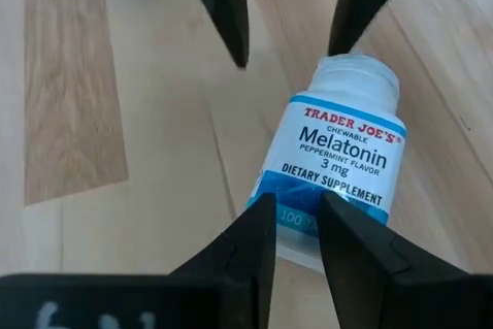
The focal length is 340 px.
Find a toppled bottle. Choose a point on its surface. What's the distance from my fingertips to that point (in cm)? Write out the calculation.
Where the fingertips would meet: at (301, 209), depth ≈ 10.9 cm
Toppled bottle: at (330, 164), depth ≈ 11.7 cm
Ahead = object depth − fingertip depth = 11.7 − 10.9 = 0.8 cm
Right of the fingertips ≈ 1.1 cm
Down from the fingertips ≈ -1.4 cm
Straight-line distance = √(ahead² + right² + down²) = √(0.8² + 1.1² + (-1.4)²) = 2.0 cm
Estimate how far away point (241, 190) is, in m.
0.155
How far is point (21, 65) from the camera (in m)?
0.180
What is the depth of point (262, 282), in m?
0.062
